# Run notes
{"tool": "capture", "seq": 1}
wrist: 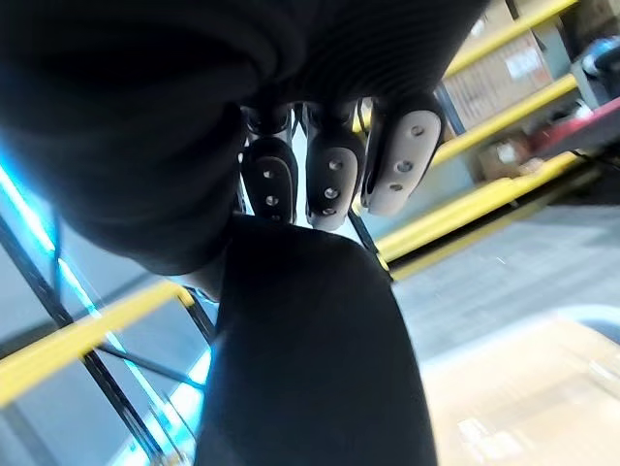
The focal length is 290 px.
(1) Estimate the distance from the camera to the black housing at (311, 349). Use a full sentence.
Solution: The estimated depth of the black housing at (311, 349) from the camera is 67 mm.
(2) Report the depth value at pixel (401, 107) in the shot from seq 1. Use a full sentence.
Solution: Seen from the camera, pixel (401, 107) in the shot from seq 1 lies at a depth of 79 mm.
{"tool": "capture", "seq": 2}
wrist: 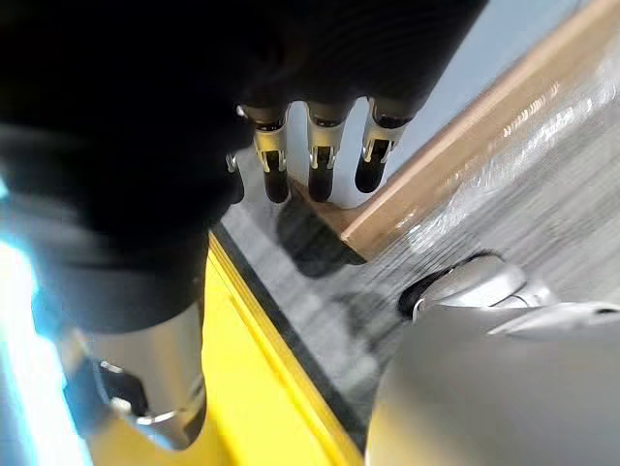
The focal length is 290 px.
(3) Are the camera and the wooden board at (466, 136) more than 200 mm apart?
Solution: Yes
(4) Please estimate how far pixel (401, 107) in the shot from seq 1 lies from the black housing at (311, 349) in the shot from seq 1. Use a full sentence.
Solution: The segment joining pixel (401, 107) in the shot from seq 1 and the black housing at (311, 349) in the shot from seq 1 has a length of 66 mm.
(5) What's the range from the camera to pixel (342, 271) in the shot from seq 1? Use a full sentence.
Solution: As far as I can tell, pixel (342, 271) in the shot from seq 1 is 88 mm from the camera.
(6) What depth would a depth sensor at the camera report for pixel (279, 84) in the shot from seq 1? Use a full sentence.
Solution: From where the picture was taken, pixel (279, 84) in the shot from seq 1 is about 72 mm away.
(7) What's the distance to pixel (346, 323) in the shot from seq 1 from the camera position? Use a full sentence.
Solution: The camera is separated from pixel (346, 323) in the shot from seq 1 by 71 mm.
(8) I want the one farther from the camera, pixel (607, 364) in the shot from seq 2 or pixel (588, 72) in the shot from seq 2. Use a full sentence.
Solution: Out of pixel (607, 364) in the shot from seq 2 and pixel (588, 72) in the shot from seq 2, the one further from the camera is pixel (588, 72) in the shot from seq 2.
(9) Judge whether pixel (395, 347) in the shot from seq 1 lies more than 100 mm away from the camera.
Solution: No
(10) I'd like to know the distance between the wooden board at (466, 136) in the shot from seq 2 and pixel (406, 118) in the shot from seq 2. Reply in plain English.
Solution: Straight-line distance, the wooden board at (466, 136) in the shot from seq 2 to pixel (406, 118) in the shot from seq 2: 392 mm.
